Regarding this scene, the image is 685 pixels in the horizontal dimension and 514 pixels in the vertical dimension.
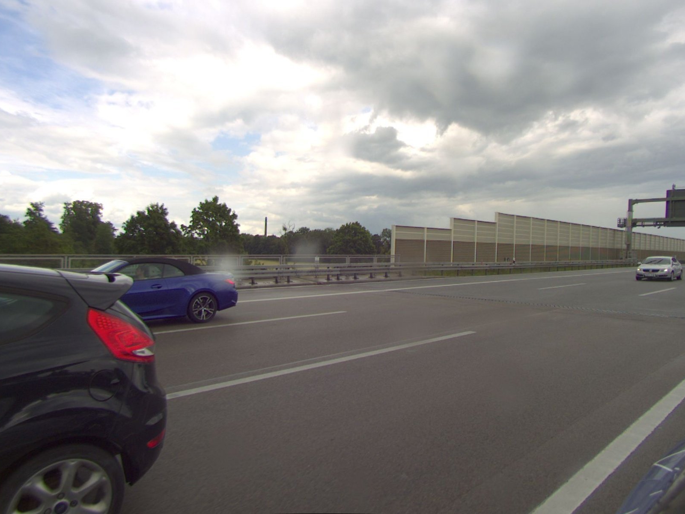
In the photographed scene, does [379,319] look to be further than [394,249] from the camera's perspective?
No

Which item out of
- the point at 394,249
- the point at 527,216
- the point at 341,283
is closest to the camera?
the point at 341,283

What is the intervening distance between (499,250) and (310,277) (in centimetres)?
2811

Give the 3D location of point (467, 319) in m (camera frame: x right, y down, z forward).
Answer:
(2.81, 1.35, 9.74)

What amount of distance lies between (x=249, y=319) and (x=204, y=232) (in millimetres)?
43723

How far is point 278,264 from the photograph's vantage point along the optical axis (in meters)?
20.6

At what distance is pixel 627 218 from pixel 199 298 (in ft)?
253

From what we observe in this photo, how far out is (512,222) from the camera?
46.0m

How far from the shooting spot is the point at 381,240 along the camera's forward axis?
7791 cm

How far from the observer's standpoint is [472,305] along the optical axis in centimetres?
1238

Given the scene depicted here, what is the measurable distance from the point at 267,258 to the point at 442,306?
37.8 ft

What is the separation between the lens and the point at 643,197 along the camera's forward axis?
68.5 meters

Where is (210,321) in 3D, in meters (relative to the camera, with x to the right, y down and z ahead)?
(-2.86, 1.34, 9.08)

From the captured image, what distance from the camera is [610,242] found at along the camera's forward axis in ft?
224

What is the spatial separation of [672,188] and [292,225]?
57.9 m

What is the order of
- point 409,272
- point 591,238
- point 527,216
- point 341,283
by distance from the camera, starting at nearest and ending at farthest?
point 341,283
point 409,272
point 527,216
point 591,238

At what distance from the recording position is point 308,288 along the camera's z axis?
1755 cm

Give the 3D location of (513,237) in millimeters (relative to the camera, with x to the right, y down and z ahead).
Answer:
(18207, -2000, 46197)

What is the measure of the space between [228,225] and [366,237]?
28.0 m

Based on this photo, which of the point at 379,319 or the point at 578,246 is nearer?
the point at 379,319

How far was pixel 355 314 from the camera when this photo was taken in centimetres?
1026

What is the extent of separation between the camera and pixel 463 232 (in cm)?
3973

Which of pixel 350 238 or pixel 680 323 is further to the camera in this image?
pixel 350 238
